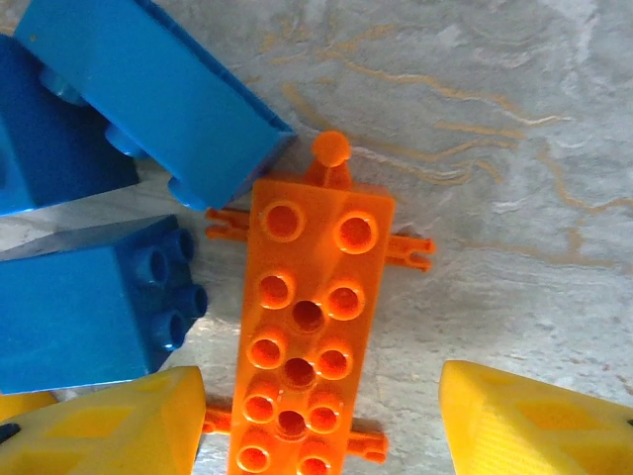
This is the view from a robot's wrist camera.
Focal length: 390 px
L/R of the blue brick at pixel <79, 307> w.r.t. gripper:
left
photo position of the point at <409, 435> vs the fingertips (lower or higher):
lower
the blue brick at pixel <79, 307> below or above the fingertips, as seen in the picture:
above
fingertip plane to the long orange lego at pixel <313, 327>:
0.006 metres
